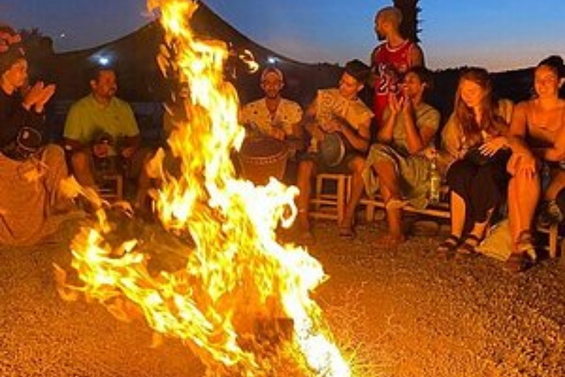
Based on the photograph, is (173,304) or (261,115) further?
(261,115)

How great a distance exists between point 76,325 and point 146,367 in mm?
966

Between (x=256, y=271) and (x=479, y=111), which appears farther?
(x=479, y=111)

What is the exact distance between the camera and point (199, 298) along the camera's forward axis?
4.68 m

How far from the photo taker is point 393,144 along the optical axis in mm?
8125

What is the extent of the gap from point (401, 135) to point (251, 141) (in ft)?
4.68

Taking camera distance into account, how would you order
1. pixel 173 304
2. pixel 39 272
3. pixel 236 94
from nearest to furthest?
1. pixel 173 304
2. pixel 236 94
3. pixel 39 272

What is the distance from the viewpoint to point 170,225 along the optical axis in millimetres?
5633

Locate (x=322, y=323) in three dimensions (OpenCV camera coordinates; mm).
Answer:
(232, 780, 4961)

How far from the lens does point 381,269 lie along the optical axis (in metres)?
6.89

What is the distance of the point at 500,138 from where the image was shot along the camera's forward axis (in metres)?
7.23

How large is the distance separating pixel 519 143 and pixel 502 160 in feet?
1.03

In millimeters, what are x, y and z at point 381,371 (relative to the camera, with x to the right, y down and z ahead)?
(535, 989, 4645)

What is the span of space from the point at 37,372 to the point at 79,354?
0.34m

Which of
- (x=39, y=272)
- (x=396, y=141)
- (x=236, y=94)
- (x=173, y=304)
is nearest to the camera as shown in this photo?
(x=173, y=304)

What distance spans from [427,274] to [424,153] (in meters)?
1.49

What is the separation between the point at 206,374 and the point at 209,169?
133 centimetres

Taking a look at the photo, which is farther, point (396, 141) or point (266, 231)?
point (396, 141)

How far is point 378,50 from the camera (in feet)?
28.3

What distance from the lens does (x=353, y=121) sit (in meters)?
8.32

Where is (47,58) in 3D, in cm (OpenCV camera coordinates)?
(-477, -263, 1741)

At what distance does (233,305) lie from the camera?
183 inches

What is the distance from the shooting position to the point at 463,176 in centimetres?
737
